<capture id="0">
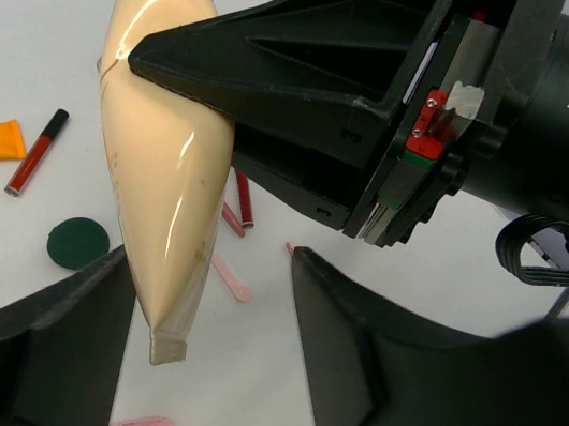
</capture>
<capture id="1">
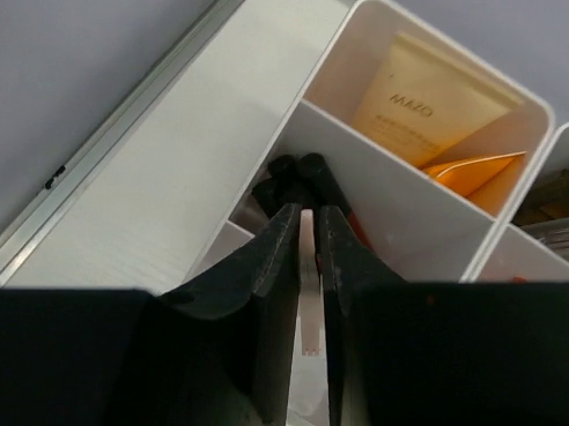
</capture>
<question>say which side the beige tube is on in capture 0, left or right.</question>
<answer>left</answer>
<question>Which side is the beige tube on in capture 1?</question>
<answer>right</answer>
